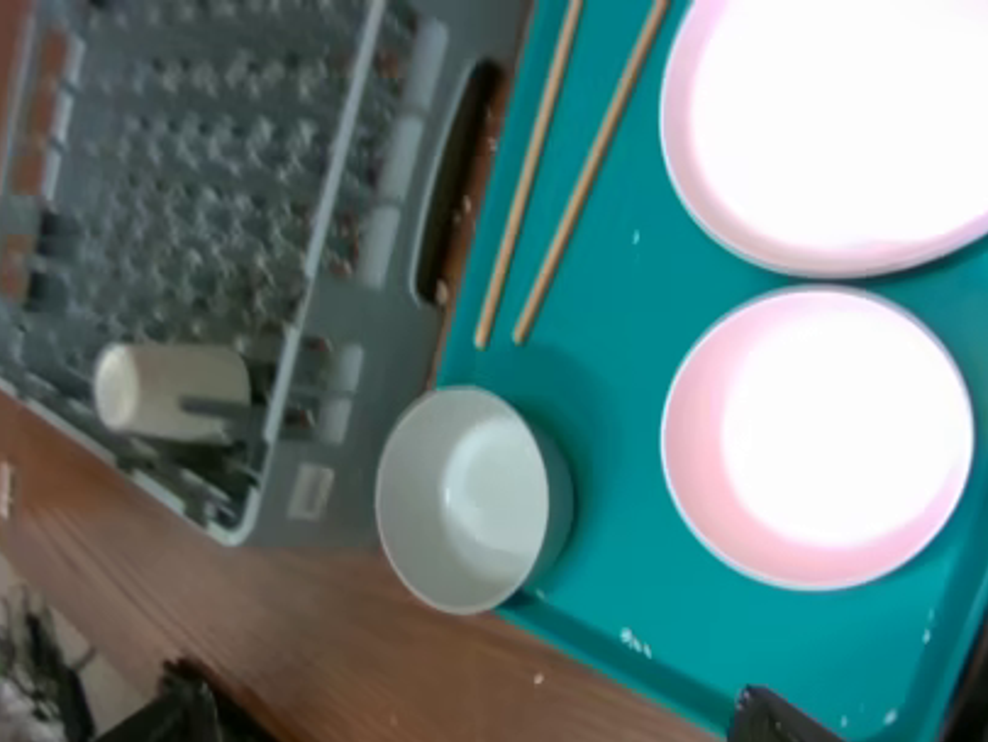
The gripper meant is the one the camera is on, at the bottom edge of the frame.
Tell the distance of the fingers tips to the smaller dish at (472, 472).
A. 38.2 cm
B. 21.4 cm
A. 38.2 cm
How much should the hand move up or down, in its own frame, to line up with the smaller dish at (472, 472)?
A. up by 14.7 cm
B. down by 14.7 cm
B. down by 14.7 cm
